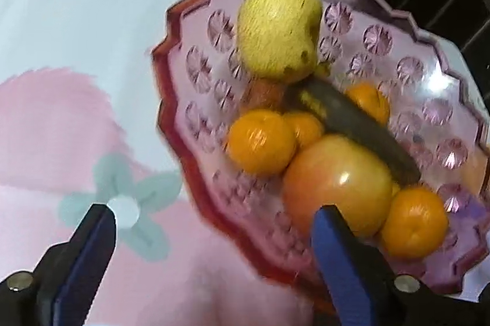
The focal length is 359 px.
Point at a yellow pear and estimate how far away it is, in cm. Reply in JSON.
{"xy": [277, 28], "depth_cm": 21.7}
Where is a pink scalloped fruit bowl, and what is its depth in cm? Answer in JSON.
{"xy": [177, 75], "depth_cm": 19.3}
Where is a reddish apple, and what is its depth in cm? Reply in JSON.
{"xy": [336, 178], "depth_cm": 17.7}
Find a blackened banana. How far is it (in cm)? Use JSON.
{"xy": [357, 127], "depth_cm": 22.2}
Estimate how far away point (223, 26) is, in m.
0.25
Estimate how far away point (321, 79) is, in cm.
24.8
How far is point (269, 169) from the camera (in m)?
0.20
